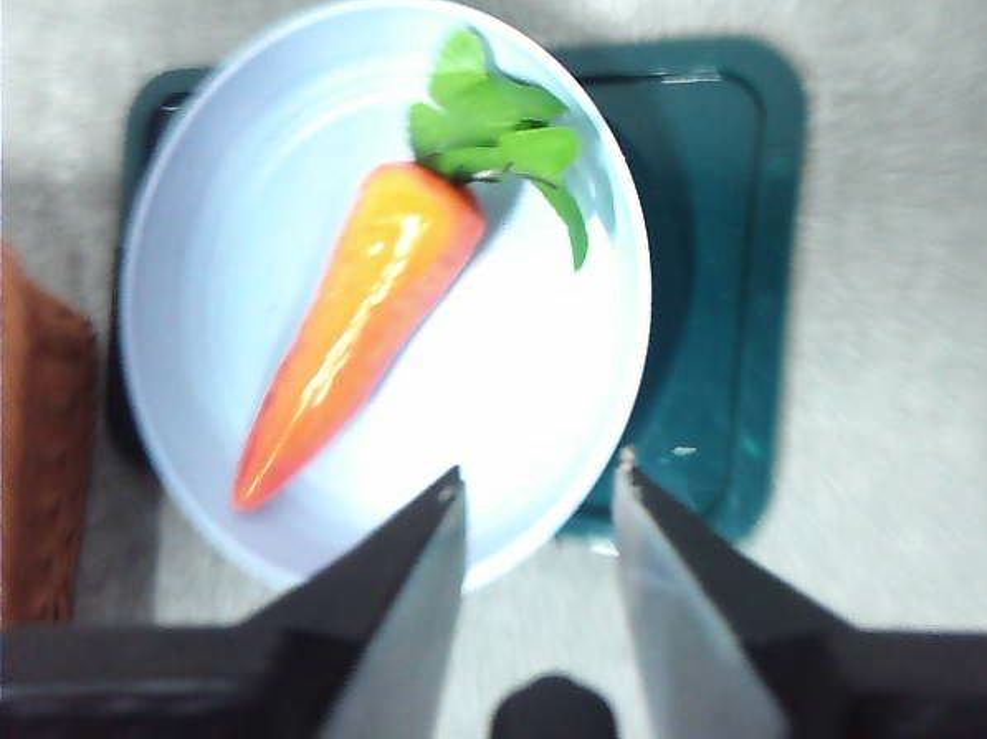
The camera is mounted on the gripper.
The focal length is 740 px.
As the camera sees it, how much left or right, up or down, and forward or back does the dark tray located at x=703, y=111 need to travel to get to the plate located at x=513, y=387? left 5.9 centimeters, down 8.7 centimeters, forward 1.9 centimeters
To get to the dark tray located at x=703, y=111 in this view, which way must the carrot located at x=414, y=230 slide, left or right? right
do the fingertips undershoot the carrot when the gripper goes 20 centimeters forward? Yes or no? no
